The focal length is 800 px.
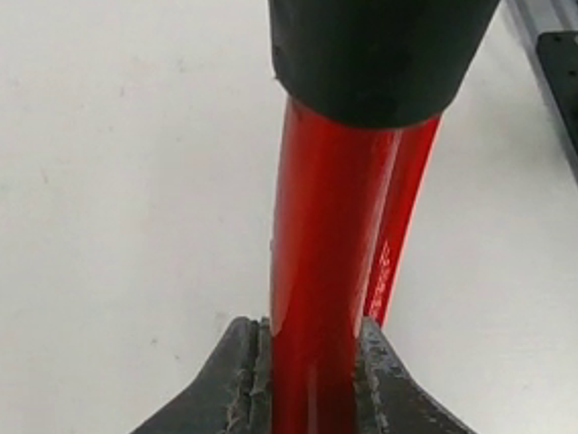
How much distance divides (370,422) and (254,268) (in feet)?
1.251

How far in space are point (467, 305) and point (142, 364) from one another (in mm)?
187

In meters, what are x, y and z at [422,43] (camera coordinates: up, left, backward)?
(0.017, -0.013, -0.078)

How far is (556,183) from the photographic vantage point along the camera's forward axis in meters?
0.520

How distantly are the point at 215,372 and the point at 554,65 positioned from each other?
20.81 inches

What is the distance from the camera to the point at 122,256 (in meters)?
0.478

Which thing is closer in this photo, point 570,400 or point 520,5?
point 570,400

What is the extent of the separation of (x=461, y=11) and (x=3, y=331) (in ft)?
1.363

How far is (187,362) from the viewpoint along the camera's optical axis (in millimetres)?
433

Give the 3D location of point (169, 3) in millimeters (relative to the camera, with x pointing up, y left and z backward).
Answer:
(167, 94, -632)

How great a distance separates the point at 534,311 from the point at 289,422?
0.367m

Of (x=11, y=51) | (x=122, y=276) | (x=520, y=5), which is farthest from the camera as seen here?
(x=520, y=5)

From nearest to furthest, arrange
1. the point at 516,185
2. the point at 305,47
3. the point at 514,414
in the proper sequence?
the point at 305,47, the point at 514,414, the point at 516,185

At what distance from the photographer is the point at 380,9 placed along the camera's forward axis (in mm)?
76

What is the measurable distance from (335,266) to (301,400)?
0.026 m

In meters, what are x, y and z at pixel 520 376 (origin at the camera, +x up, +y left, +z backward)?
(-0.088, -0.127, -0.430)

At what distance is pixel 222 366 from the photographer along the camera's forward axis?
4.53 inches

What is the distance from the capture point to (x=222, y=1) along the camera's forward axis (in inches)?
25.02

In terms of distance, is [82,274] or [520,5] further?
[520,5]

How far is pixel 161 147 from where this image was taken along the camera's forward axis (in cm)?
53.5

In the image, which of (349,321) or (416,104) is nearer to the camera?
(416,104)

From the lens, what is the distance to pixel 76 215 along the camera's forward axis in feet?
1.628

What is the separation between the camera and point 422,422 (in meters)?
0.092
